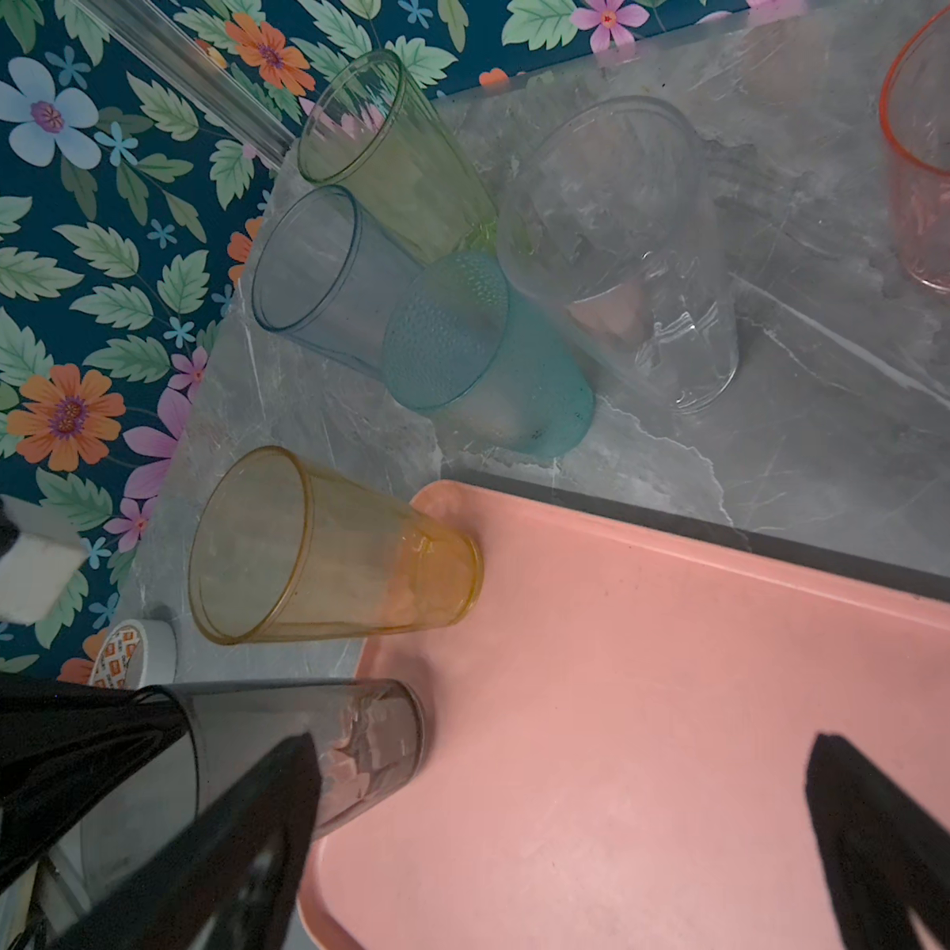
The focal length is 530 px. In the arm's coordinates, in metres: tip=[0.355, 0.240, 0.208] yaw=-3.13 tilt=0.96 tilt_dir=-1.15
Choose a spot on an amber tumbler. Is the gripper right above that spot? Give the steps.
Amber tumbler: pixel (340, 559)
Spot straight below the gripper: (752, 715)
Gap right in the picture ≈ -0.144 m
Gap up in the picture ≈ 0.061 m
Picture right, in the arm's axes = (cos(yaw), sin(yaw)) = (cos(-3.13), sin(-3.13)) = (-1.000, -0.012)
Picture up, in the arm's axes = (-sin(yaw), cos(yaw)) = (0.012, -1.000)
Move = gap right · picture right + gap up · picture up = -0.144 · (-1.000, -0.012) + 0.061 · (0.012, -1.000) = (0.145, -0.059) m
Target = tip + move = (0.355, 0.240) + (0.145, -0.059) = (0.500, 0.181) m
Distance to move = √(0.145² + (-0.059)²) = 0.157 m
Lined up (within 0.02 m)? 0.157 ≥ 0.02, so no
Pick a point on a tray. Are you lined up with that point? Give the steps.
Tray: pixel (750, 699)
Spot straight below the gripper: (752, 715)
Gap right in the picture ≈ 0.000 m
Gap up in the picture ≈ 0.006 m
Picture right, in the arm's axes = (cos(yaw), sin(yaw)) = (cos(-3.13), sin(-3.13)) = (-1.000, -0.012)
Picture up, in the arm's axes = (-sin(yaw), cos(yaw)) = (0.012, -1.000)
Move = gap right · picture right + gap up · picture up = 0.000 · (-1.000, -0.012) + 0.006 · (0.012, -1.000) = (0.000, -0.006) m
Target = tip + move = (0.355, 0.240) + (0.000, -0.006) = (0.355, 0.234) m
Distance to move = √(0.000² + (-0.006)²) = 0.006 m
Lined up (within 0.02 m)? 0.006 < 0.02, so yes
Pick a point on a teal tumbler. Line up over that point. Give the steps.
Teal tumbler: pixel (486, 362)
Spot straight below the gripper: (752, 715)
Gap right in the picture ≈ -0.072 m
Gap up in the picture ≈ 0.136 m
Picture right, in the arm's axes = (cos(yaw), sin(yaw)) = (cos(-3.13), sin(-3.13)) = (-1.000, -0.012)
Picture up, in the arm's axes = (-sin(yaw), cos(yaw)) = (0.012, -1.000)
Move = gap right · picture right + gap up · picture up = -0.072 · (-1.000, -0.012) + 0.136 · (0.012, -1.000) = (0.074, -0.135) m
Target = tip + move = (0.355, 0.240) + (0.074, -0.135) = (0.429, 0.105) m
Distance to move = √(0.074² + (-0.135)²) = 0.154 m
Already lined up (within 0.02 m)? 0.154 ≥ 0.02, so no
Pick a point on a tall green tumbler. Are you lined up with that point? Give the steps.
Tall green tumbler: pixel (389, 149)
Spot straight below the gripper: (752, 715)
Gap right in the picture ≈ -0.129 m
Gap up in the picture ≈ 0.269 m
Picture right, in the arm's axes = (cos(yaw), sin(yaw)) = (cos(-3.13), sin(-3.13)) = (-1.000, -0.012)
Picture up, in the arm's axes = (-sin(yaw), cos(yaw)) = (0.012, -1.000)
Move = gap right · picture right + gap up · picture up = -0.129 · (-1.000, -0.012) + 0.269 · (0.012, -1.000) = (0.132, -0.267) m
Target = tip + move = (0.355, 0.240) + (0.132, -0.267) = (0.487, -0.027) m
Distance to move = √(0.132² + (-0.267)²) = 0.298 m
Lined up (within 0.02 m)? 0.298 ≥ 0.02, so no
